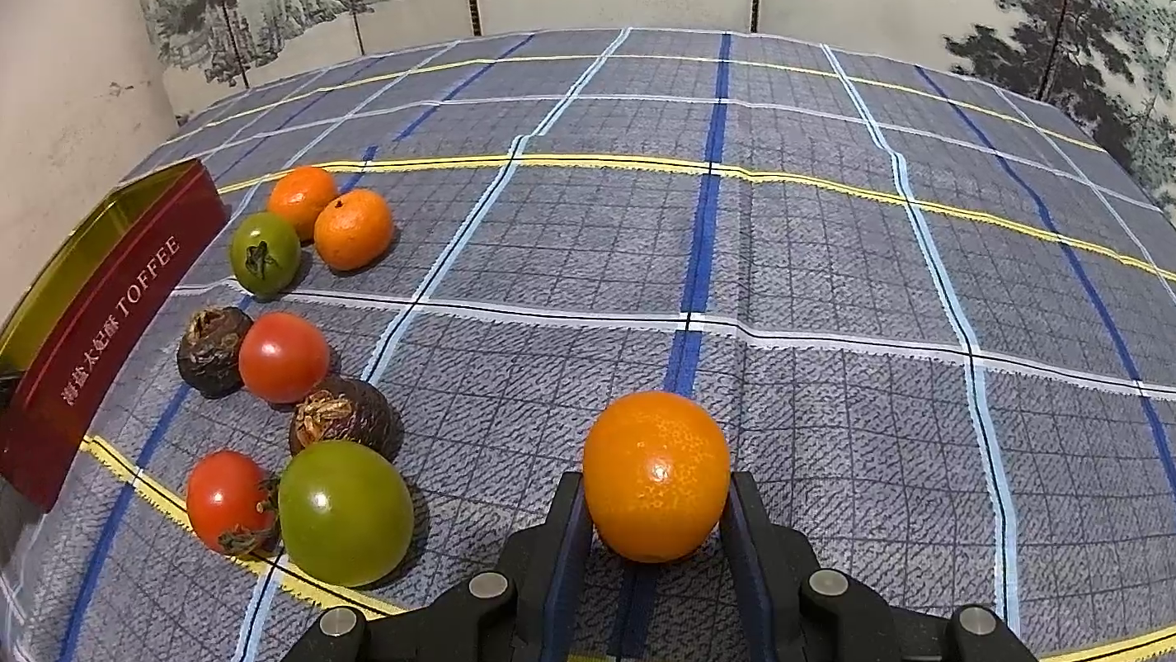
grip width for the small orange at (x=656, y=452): 1.2 in.
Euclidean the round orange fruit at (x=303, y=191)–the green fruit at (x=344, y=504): 7.3 in.
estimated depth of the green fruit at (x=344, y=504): 3.7 in.
